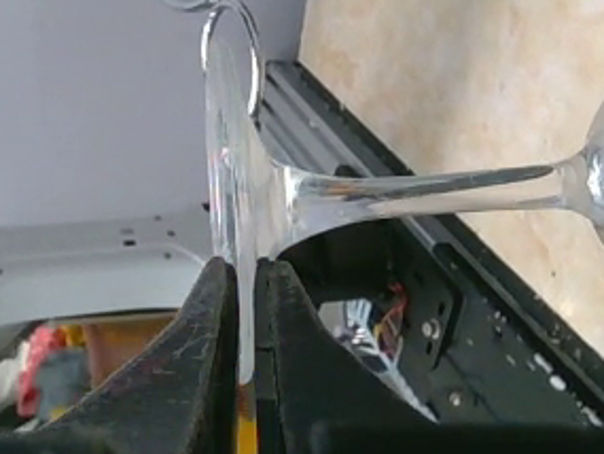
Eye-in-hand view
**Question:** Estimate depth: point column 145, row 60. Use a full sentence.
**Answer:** The range from the camera to point column 145, row 60 is 83.3 cm.

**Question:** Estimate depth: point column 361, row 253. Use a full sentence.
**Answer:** The range from the camera to point column 361, row 253 is 64.8 cm.

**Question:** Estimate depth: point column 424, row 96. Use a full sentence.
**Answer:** The range from the camera to point column 424, row 96 is 61.0 cm.

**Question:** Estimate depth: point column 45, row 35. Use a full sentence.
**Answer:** The range from the camera to point column 45, row 35 is 77.9 cm.

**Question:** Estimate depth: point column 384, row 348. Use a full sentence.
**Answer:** The range from the camera to point column 384, row 348 is 67.0 cm.

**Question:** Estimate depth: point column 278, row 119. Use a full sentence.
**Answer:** The range from the camera to point column 278, row 119 is 86.7 cm.

